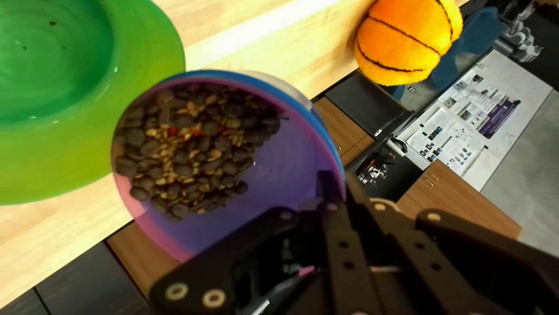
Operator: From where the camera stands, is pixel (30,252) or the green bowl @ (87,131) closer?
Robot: The green bowl @ (87,131) is the nearer one.
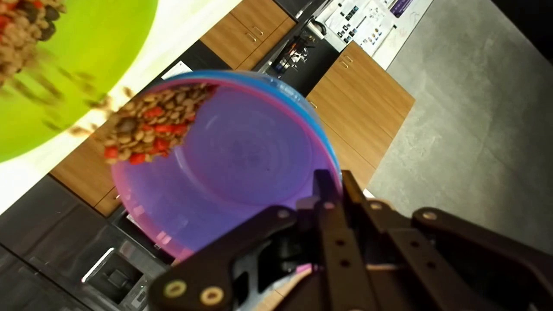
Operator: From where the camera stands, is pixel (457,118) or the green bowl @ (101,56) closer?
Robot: The green bowl @ (101,56) is the nearer one.
